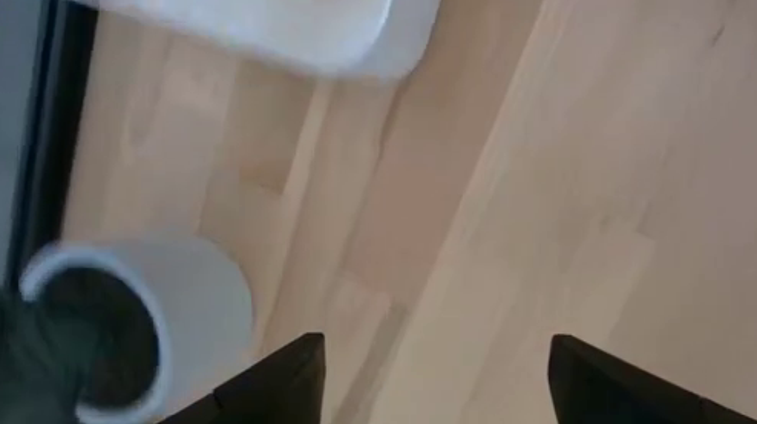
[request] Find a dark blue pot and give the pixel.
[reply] No dark blue pot in view.
